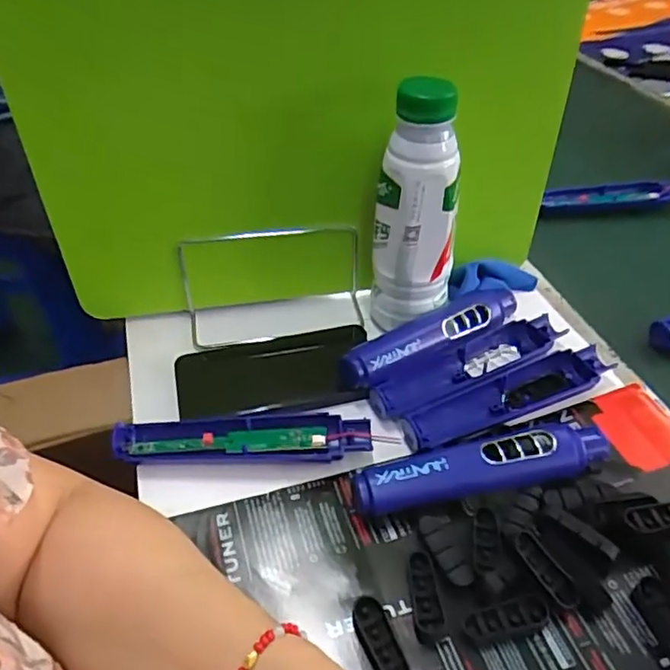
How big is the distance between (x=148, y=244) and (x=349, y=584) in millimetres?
311

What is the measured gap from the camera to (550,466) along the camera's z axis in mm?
389

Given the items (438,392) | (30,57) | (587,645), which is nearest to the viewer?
(587,645)

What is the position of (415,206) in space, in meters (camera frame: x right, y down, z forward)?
(0.057, -0.091, 0.420)

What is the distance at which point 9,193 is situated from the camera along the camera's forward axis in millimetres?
1010

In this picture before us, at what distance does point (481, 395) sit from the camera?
17.53 inches

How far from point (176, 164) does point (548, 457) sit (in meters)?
0.339

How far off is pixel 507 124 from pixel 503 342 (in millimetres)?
170

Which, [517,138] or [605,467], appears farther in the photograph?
[517,138]

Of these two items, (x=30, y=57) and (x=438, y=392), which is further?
(x=438, y=392)

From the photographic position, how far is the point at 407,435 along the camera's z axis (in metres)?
0.424

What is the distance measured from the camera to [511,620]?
1.072 feet

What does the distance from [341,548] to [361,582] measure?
24 mm

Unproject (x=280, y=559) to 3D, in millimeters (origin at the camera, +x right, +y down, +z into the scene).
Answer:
(-33, 137, 361)

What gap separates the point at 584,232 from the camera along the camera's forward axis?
25.83 inches

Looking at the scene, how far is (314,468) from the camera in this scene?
0.402 m

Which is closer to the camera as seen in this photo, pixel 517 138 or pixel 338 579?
pixel 338 579

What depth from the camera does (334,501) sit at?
39.1 cm

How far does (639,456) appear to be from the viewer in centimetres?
40.7

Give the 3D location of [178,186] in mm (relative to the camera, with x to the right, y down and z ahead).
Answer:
(-125, -119, 471)

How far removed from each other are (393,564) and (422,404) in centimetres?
12.2

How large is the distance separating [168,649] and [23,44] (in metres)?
0.354

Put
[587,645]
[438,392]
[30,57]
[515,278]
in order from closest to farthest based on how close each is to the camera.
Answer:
[587,645] → [30,57] → [438,392] → [515,278]
